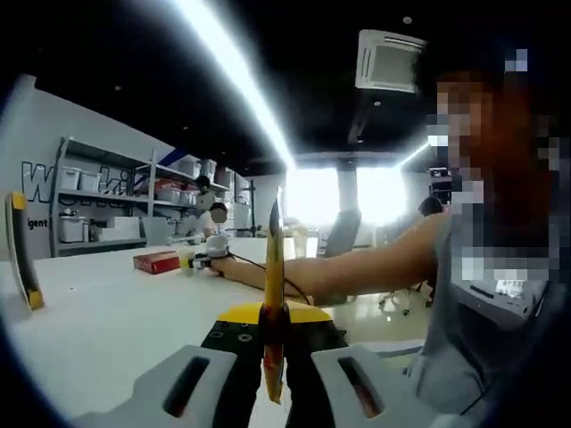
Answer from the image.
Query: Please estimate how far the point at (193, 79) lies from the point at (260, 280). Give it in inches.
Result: ~101.9 inches
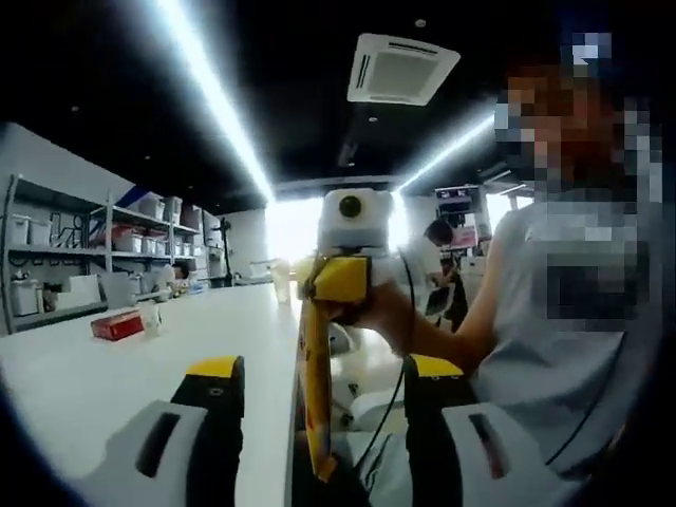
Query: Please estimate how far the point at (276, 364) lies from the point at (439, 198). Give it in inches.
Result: ~108.3 inches
